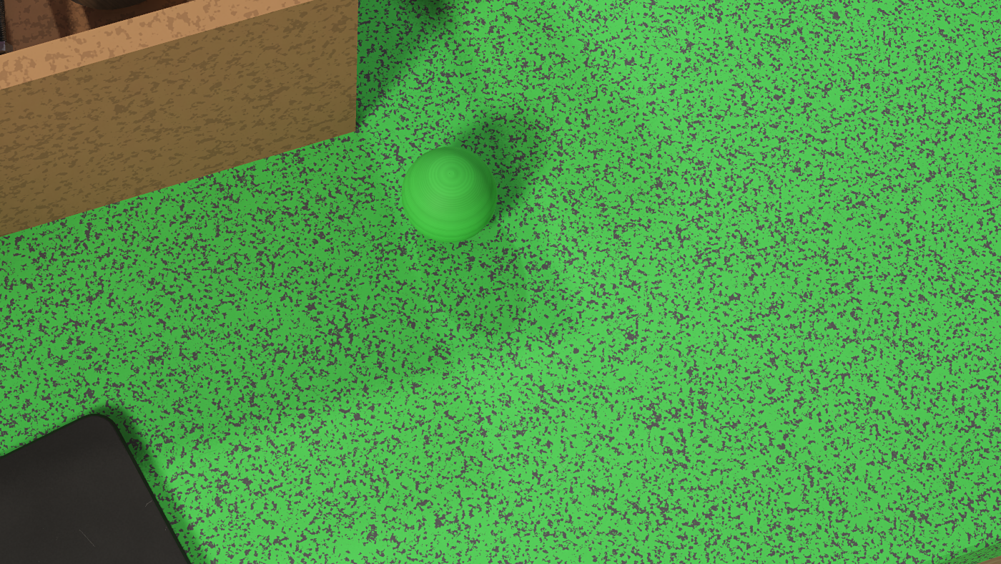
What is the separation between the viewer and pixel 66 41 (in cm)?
90.0

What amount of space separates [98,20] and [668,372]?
289 mm

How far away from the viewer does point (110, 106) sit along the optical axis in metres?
0.931

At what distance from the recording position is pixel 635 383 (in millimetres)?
989

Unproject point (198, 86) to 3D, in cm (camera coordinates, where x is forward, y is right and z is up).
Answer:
(94.2, -11.8, 7.6)

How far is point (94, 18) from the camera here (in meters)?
1.037

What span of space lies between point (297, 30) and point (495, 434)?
0.599 ft

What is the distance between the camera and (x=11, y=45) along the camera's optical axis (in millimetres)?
1023

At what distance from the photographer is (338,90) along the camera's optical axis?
0.988m

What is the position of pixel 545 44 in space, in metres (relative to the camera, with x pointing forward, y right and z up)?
(1.050, 0.020, 0.104)

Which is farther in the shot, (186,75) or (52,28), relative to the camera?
(52,28)

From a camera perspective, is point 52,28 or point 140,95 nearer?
point 140,95

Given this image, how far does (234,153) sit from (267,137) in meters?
0.016

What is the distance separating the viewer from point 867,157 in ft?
3.405

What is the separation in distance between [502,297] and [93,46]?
20.6 cm

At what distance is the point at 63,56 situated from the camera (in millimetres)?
897

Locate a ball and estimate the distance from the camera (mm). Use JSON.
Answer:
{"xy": [449, 194], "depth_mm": 976}
